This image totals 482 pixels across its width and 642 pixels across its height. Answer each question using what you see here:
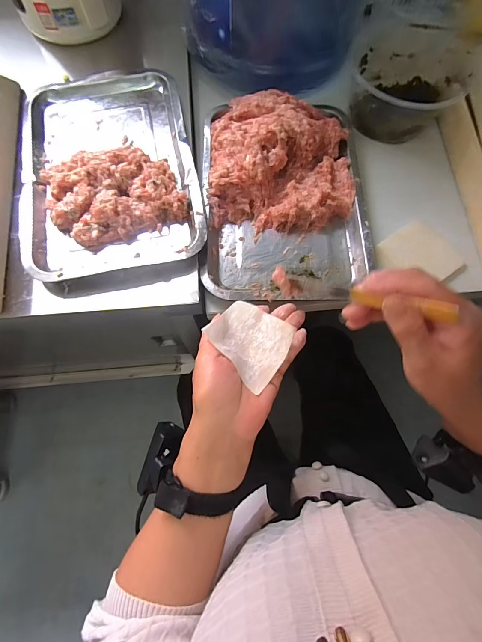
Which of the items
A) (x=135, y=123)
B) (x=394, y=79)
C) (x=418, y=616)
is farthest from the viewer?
(x=394, y=79)

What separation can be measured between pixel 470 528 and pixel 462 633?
7.0 cm

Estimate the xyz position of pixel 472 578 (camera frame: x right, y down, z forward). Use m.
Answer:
(0.137, 0.152, 0.178)

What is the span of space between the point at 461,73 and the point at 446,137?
0.246ft

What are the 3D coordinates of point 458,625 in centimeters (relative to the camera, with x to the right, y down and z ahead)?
(11.6, 16.3, 16.1)

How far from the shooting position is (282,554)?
0.766 ft

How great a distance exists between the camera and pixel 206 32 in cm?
42.2

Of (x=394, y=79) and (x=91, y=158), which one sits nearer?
(x=91, y=158)

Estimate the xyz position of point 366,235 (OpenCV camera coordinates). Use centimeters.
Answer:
(15.6, -10.6, 38.1)

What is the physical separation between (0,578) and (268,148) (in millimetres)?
1331

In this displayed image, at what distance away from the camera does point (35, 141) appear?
40.1 centimetres

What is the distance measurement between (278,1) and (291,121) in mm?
125

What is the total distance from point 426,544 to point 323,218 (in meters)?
0.341

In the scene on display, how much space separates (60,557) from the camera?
3.102 ft

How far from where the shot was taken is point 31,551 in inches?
36.79

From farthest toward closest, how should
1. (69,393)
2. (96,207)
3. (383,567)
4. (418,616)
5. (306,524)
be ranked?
1. (69,393)
2. (96,207)
3. (306,524)
4. (383,567)
5. (418,616)

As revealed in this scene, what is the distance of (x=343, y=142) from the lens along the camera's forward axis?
43.2 cm

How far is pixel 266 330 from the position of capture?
32.2cm

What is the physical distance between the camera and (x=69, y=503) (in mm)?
975

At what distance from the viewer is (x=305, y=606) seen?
19.6cm

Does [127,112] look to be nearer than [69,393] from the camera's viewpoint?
Yes

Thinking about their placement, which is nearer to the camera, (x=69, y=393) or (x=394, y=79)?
(x=394, y=79)
